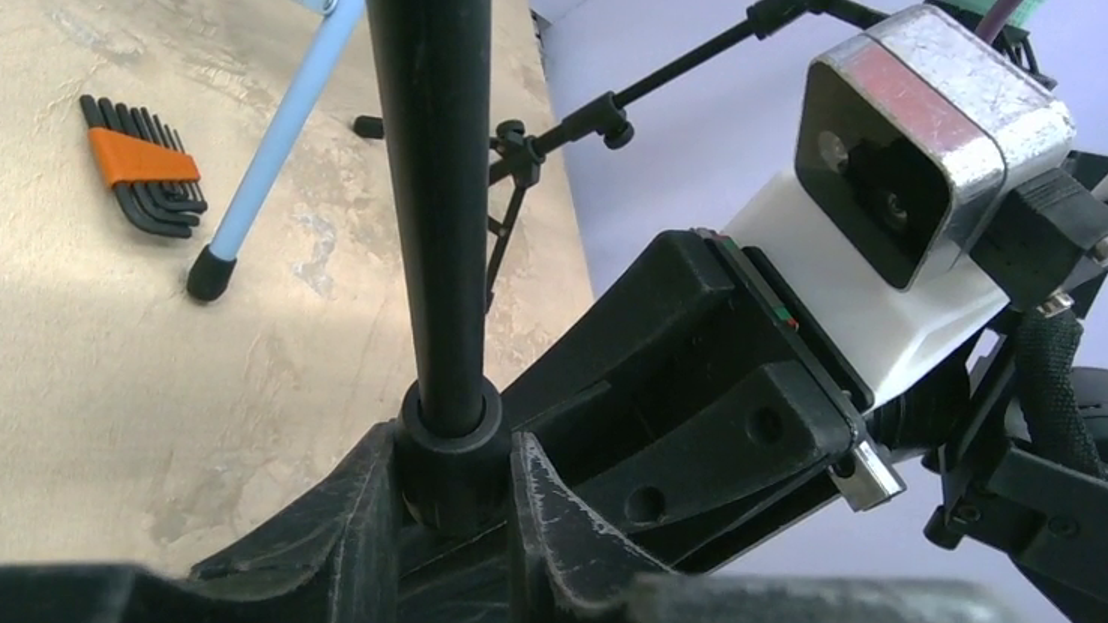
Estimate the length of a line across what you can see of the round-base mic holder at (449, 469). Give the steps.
Actual size ~ 2.1 cm
Opposite edges: (395, 457), (508, 457)
Size in pixels = 508 - 395 = 113 px
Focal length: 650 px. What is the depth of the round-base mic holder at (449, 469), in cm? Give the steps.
Distance from the camera = focal length * actual size / size in pixels = 650 * 2.1 / 113 = 12.1 cm
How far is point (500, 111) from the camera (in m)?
0.65
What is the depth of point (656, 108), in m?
0.73
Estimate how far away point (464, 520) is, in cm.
13.2
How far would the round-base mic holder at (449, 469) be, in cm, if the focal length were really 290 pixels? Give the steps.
Distance from the camera = focal length * actual size / size in pixels = 290 * 2.1 / 113 = 5.4 cm
